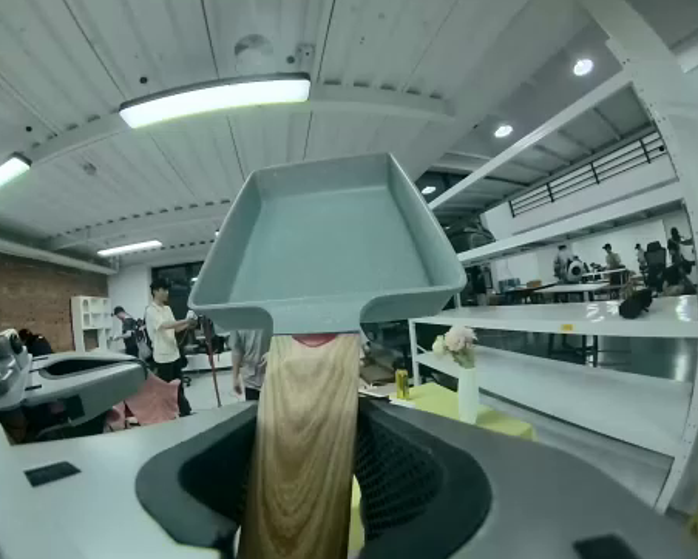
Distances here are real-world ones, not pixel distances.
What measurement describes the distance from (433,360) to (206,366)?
175.53 inches

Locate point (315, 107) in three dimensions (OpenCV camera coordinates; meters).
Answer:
(-0.211, -1.285, 1.517)

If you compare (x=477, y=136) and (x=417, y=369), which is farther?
(x=477, y=136)

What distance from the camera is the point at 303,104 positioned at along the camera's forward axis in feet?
4.791

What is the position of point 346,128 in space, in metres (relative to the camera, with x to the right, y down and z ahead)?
(0.011, -1.477, 2.095)

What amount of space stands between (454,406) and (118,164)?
10.754 feet

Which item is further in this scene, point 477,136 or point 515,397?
point 477,136

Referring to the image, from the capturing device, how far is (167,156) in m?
1.761

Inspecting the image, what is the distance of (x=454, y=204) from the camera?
171.5 centimetres

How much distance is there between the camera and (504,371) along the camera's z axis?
4.735ft

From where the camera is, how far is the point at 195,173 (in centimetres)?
218.7

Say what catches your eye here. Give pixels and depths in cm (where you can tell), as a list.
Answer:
- pan (326,241): 17.7 cm
- wooden handle (303,510)

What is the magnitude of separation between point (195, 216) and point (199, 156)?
1227 mm

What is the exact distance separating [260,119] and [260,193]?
211.1 centimetres

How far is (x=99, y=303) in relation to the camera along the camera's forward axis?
10.295ft

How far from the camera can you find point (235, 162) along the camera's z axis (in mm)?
2223

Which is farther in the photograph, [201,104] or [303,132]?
[303,132]

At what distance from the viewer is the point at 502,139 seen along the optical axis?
566.3 cm
